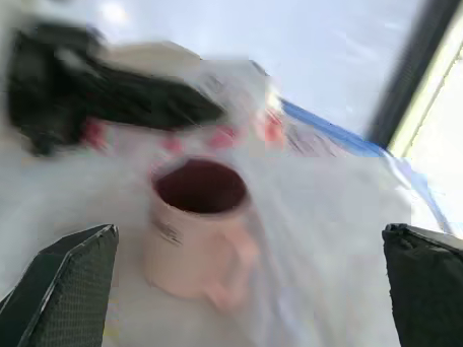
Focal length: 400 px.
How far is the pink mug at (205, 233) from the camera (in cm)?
29.3
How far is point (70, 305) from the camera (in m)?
0.07
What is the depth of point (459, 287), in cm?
6.9
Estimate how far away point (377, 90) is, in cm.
82.8
